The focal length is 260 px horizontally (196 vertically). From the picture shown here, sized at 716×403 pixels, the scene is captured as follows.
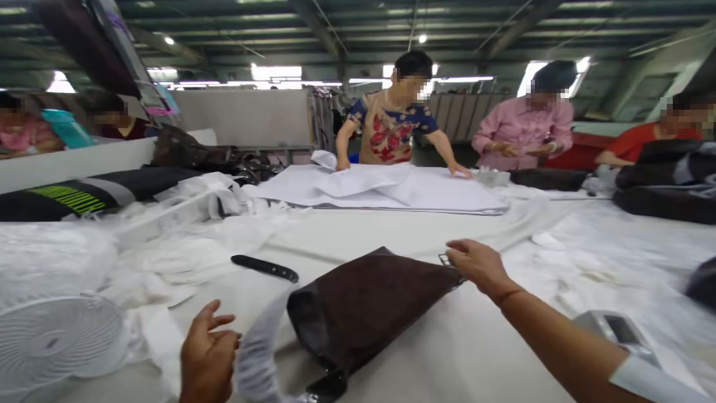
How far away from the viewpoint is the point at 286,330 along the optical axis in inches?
18.25

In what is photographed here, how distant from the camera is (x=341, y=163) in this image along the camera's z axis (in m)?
1.543

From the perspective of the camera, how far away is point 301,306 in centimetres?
40.8

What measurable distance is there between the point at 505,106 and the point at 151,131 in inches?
76.87

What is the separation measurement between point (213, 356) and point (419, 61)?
153.1cm

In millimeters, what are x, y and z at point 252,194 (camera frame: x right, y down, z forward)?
(-462, -33, 1179)

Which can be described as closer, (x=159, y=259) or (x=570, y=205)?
(x=159, y=259)

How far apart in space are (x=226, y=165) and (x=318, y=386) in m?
1.234

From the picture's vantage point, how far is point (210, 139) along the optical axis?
5.799ft

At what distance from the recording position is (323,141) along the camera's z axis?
2714 mm

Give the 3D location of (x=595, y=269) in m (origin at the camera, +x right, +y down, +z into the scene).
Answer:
(0.633, 0.239, 0.654)

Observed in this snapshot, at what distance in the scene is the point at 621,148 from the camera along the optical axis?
181.2 centimetres

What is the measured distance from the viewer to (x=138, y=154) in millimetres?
1238

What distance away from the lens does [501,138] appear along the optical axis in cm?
177.6

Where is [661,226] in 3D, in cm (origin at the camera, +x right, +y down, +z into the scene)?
(113.0, 12.8, 96.0)

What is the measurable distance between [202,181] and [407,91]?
109.2 cm

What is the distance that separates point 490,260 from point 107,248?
821 millimetres

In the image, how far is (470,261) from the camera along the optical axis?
0.369m

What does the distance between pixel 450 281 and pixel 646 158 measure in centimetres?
149.7
